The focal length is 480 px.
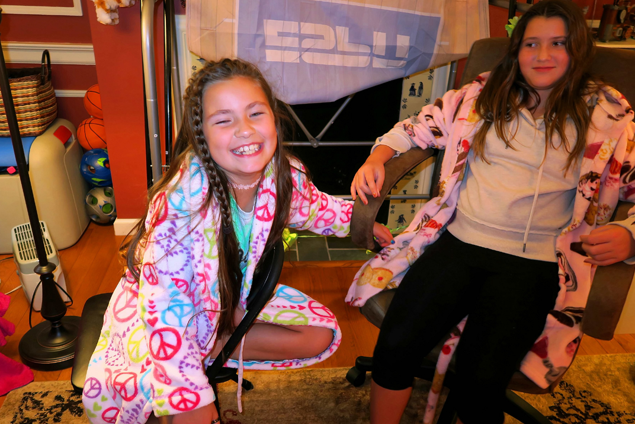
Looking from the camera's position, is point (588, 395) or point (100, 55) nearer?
point (588, 395)

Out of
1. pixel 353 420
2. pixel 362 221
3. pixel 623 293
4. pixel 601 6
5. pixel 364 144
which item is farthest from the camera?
pixel 601 6

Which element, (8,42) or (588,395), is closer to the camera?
(588,395)

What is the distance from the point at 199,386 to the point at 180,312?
0.44ft

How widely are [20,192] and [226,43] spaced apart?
1.16 meters

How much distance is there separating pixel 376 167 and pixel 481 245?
0.33m

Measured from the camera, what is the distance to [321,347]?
1.09m

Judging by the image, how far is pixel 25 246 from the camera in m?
1.77

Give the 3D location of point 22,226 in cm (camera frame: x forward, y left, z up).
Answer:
(182, 112, -5)

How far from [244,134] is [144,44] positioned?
52 centimetres

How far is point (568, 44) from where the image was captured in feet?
3.90

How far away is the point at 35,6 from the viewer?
7.86 ft

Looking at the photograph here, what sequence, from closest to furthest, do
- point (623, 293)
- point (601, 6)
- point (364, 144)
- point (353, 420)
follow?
point (623, 293) → point (353, 420) → point (364, 144) → point (601, 6)

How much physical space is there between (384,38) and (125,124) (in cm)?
118

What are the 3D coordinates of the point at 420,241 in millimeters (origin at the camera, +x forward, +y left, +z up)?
(1305, -278, -80)

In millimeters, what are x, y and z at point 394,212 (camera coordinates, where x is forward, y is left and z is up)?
(2439, -386, 0)

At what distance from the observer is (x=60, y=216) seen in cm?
213

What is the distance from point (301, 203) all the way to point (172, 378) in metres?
0.50

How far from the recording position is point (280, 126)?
1.08 meters

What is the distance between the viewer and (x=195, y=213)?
0.92 meters

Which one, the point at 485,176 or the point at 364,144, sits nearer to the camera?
the point at 485,176

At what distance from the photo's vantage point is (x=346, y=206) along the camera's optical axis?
48.4 inches

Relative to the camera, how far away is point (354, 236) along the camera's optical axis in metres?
1.18
